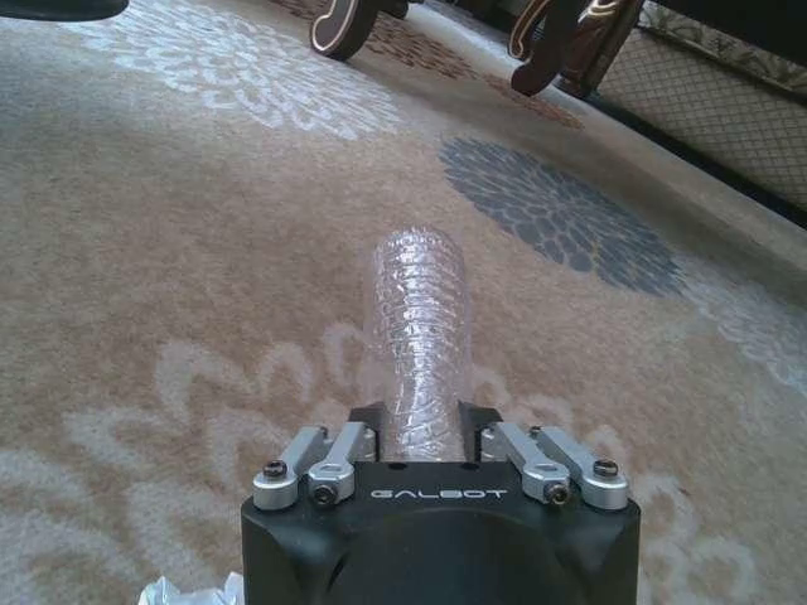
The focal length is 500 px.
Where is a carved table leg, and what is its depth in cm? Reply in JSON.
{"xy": [341, 30], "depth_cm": 80.9}
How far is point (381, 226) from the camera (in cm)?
44.7
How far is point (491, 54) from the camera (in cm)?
167.1
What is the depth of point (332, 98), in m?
0.674
